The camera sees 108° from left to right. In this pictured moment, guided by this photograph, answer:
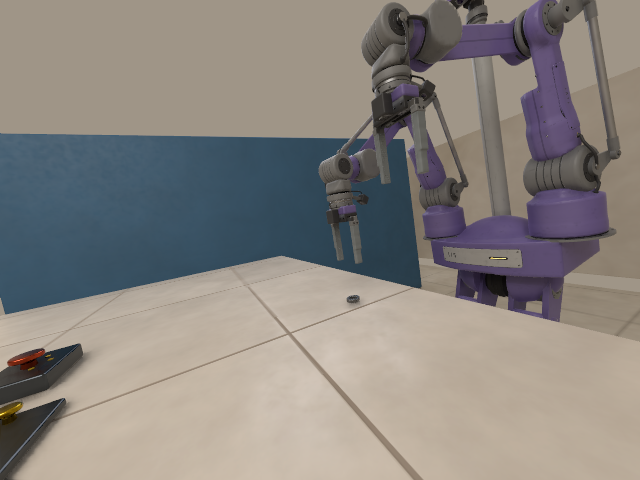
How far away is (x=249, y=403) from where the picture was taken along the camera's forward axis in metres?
0.335

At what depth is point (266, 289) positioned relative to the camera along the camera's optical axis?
3.072ft

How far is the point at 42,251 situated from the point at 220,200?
1.083 meters

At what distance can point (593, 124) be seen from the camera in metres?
2.317

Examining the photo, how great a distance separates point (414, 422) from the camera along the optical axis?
266mm

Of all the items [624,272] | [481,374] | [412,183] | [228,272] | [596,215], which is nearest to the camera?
[481,374]

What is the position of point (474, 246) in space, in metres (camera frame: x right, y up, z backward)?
(0.486, -0.020, -0.740)

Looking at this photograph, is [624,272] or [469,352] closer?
[469,352]

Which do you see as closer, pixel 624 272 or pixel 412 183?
pixel 624 272

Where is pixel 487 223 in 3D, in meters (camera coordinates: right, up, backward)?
(0.557, 0.055, -0.782)

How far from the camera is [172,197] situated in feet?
5.730

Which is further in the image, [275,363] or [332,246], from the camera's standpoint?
[332,246]

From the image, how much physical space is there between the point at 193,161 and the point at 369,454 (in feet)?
6.694

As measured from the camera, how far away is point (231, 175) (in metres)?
1.926

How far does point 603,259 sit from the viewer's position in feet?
7.923

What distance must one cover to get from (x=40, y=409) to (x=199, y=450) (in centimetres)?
31.9

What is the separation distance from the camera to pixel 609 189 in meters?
2.299

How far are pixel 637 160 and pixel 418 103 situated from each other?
3258 mm

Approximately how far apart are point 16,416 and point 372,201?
2.531 metres

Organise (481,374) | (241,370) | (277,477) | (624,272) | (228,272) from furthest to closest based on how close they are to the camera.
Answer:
(624,272)
(228,272)
(241,370)
(481,374)
(277,477)

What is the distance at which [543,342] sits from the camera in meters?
0.367

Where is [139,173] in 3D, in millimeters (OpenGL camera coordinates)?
(-1271, 468, -1658)

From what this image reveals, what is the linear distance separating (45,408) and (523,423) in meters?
0.663
